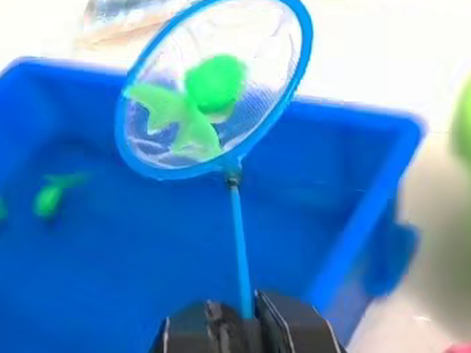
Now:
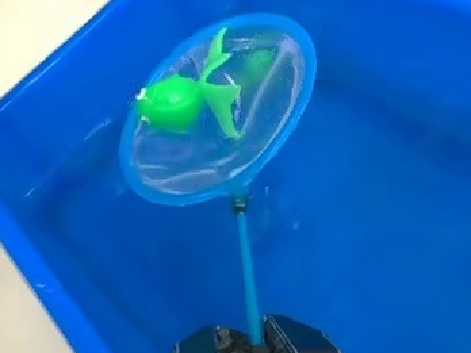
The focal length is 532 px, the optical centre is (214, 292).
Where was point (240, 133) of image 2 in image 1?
moved
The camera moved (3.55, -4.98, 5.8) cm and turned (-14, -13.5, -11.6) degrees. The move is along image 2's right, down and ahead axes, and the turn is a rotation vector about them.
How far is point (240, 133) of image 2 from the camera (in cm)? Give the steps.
Same point in image 1: it moved, so can't triangulate
Depth by eye ≈ 17.9 cm
